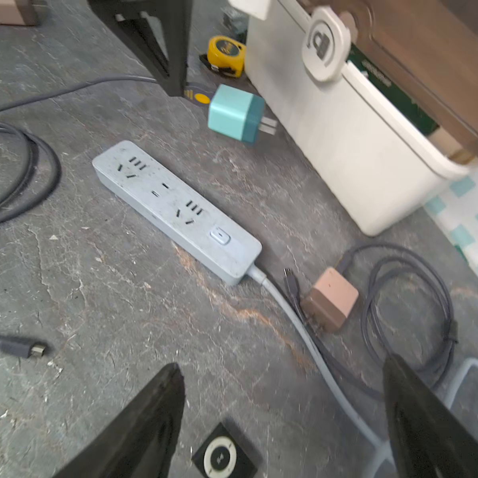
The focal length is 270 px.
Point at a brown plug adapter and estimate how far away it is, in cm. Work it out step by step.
Location: (329, 301)
Edge pixels: (314, 320), (348, 281)
Span in the image = √((348 − 314)² + (320 − 281)²) = 52 px
Real span ≈ 4.9 cm
Depth = focal length × real span / span in the image = 270 × 4.9 / 52 = 25.4 cm
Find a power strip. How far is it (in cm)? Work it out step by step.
Location: (202, 230)
Edge pixels: (103, 152), (250, 268)
Span in the image = √((250 − 103)² + (268 − 152)²) = 187 px
Real span ≈ 17.6 cm
Depth = focal length × real span / span in the image = 270 × 17.6 / 187 = 25.4 cm
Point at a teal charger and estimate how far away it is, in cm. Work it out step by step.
Location: (236, 108)
Edge pixels: (209, 104), (261, 122)
Span in the image = √((261 − 209)² + (122 − 104)²) = 55 px
Real span ≈ 4.6 cm
Depth = focal length × real span / span in the image = 270 × 4.6 / 55 = 22.6 cm
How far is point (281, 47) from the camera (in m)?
0.32
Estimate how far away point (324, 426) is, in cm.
22.9
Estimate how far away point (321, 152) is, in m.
0.33
